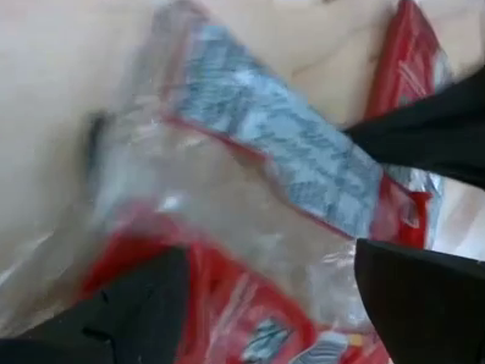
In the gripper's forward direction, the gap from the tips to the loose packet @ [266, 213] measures 30 millimeters.
